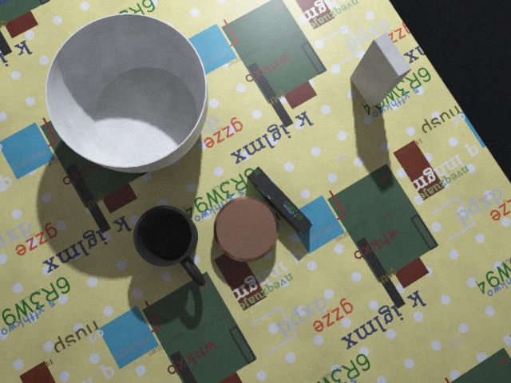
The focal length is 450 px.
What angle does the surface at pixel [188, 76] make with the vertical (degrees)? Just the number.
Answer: 23
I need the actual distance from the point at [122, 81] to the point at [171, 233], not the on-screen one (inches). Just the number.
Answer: 9
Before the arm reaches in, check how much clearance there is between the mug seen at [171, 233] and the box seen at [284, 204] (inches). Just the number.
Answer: 4
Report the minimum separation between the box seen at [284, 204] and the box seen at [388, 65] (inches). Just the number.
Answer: 7
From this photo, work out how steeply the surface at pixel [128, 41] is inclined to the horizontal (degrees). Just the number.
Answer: 80
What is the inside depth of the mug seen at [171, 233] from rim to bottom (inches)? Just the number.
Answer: 2
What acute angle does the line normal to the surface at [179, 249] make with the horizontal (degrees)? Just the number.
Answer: 90
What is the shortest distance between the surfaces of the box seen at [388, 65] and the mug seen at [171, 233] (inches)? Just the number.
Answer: 12
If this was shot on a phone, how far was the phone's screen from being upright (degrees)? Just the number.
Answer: 83
